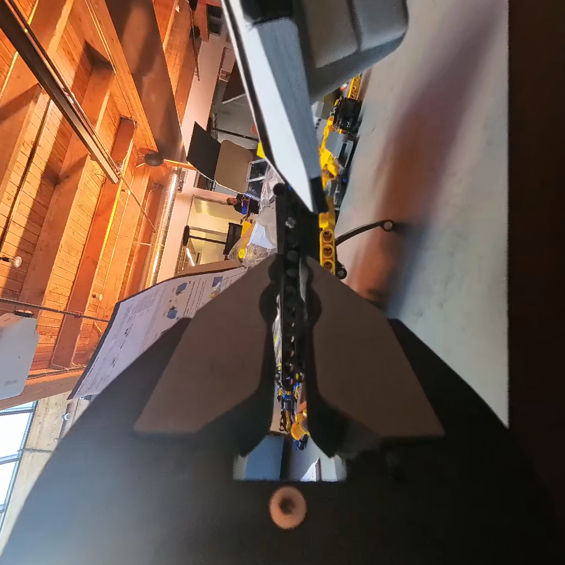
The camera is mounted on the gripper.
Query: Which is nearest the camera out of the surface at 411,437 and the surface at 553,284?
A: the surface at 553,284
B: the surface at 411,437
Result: B: the surface at 411,437
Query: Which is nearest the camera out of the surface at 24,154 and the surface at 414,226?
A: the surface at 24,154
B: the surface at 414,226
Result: B: the surface at 414,226
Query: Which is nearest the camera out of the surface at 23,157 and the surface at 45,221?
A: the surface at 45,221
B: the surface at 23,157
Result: B: the surface at 23,157
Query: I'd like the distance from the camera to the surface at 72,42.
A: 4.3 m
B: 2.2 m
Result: A: 4.3 m
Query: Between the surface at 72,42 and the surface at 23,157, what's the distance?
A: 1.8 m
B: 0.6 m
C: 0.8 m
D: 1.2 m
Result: A: 1.8 m
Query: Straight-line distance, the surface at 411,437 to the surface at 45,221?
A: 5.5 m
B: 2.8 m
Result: A: 5.5 m
